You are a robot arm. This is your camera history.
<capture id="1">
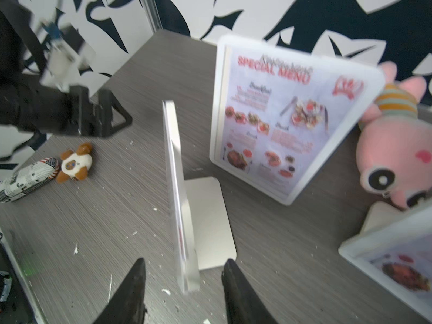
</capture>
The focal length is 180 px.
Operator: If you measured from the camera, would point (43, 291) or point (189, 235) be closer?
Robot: point (189, 235)
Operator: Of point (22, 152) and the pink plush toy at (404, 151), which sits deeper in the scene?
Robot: point (22, 152)
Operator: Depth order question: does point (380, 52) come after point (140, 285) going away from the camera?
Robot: yes
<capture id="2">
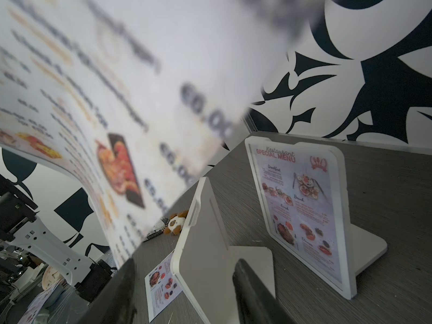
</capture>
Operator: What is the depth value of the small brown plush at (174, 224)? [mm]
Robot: 610 mm
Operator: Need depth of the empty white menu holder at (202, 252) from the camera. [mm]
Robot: 272 mm
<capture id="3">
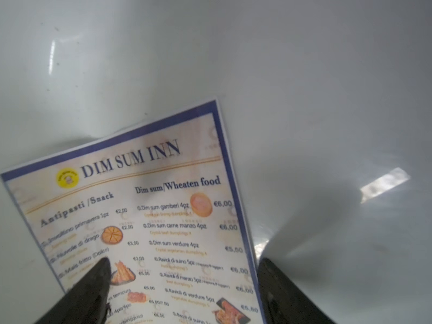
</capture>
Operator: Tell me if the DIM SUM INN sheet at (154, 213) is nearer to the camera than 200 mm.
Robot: yes
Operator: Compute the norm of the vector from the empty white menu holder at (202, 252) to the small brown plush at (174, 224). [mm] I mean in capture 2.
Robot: 367 mm
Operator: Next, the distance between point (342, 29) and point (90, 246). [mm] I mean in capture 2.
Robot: 1088 mm
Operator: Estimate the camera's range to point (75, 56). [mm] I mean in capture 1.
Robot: 239 mm
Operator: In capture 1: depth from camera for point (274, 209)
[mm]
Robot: 337 mm
